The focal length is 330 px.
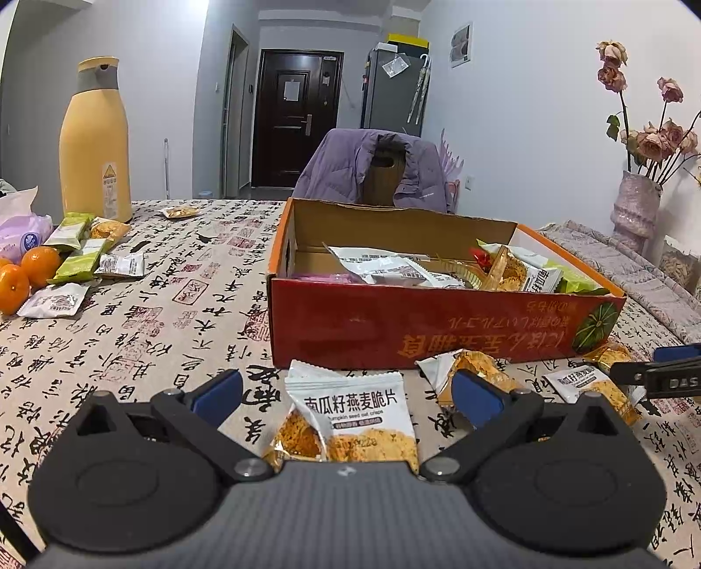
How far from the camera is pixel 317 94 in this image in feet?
13.20

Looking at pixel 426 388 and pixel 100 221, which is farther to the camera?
pixel 100 221

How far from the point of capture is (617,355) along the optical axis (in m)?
0.22

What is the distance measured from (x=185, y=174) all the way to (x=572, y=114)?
268.1 centimetres

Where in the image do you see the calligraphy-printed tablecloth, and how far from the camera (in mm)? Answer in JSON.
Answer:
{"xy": [167, 279], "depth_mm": 315}

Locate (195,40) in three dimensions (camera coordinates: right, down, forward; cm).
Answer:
(-123.4, -203.4, 183.6)

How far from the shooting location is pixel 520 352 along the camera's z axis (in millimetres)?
243

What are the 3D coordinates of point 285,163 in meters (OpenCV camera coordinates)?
(-0.905, -1.863, 4.421)

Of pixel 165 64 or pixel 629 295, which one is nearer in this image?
pixel 629 295

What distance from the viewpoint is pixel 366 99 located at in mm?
2679

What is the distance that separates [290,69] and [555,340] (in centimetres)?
486.0

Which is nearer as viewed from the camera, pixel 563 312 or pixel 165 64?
pixel 563 312

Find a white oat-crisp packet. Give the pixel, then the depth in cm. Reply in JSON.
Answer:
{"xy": [351, 415], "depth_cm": 15.4}

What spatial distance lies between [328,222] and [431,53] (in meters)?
3.05

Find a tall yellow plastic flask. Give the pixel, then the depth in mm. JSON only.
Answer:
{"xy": [94, 140], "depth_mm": 363}

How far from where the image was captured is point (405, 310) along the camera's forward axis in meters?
0.20

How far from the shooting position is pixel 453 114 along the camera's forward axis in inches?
81.13

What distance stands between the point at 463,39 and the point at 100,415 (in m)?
2.61

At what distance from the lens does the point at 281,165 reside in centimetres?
443.0

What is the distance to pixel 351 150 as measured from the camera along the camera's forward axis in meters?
1.15
